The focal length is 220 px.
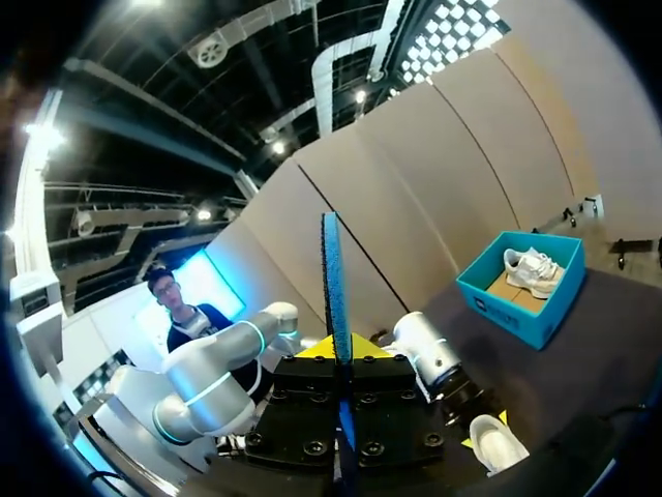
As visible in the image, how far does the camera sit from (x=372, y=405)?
6.6 cm

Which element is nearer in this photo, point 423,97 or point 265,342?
point 265,342

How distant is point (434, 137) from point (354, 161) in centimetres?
74.3

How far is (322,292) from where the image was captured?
1.94 metres

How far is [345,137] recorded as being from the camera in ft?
5.24

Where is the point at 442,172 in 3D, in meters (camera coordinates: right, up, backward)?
(0.835, 0.709, -1.653)

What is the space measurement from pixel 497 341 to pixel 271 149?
610.7 centimetres

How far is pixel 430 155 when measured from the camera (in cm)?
162.0

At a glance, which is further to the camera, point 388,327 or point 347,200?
point 388,327

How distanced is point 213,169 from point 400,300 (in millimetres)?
5269

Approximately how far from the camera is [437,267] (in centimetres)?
186.2

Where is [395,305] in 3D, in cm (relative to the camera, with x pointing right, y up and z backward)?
(42.4, -43.3, -177.1)

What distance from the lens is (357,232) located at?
1642 millimetres

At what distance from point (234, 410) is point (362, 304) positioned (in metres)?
1.55

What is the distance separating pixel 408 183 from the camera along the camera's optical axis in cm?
175.2

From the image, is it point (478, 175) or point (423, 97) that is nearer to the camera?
point (423, 97)

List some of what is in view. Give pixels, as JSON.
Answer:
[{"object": "insole", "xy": [334, 301]}]

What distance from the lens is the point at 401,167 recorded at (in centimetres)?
170.8
